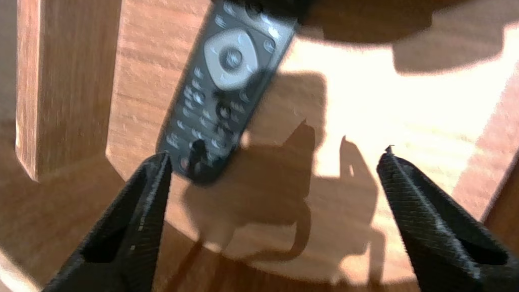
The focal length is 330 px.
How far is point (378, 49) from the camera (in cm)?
18.9
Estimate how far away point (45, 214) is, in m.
0.178
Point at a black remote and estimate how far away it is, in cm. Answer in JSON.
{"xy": [257, 12], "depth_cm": 18.7}
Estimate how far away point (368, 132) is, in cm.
20.1
